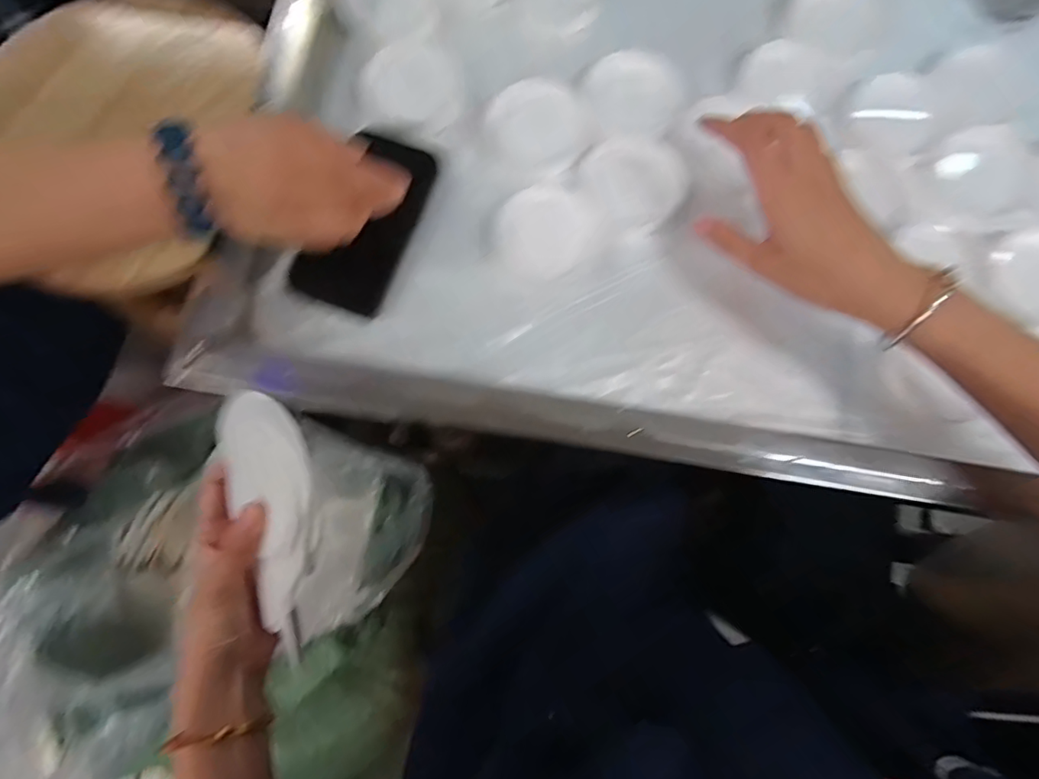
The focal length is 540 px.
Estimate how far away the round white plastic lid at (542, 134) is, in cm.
42.8
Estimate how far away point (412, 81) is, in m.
0.44
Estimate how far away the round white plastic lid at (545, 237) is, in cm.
41.5
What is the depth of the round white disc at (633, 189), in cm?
42.4
